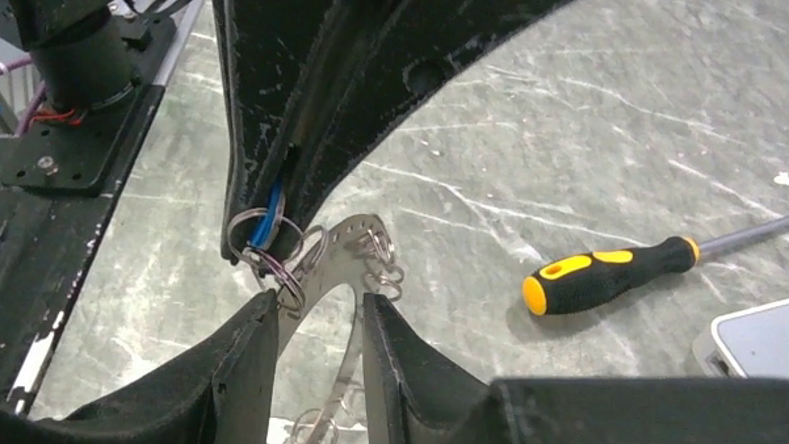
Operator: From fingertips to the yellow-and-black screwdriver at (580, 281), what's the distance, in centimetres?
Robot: Approx. 19 centimetres
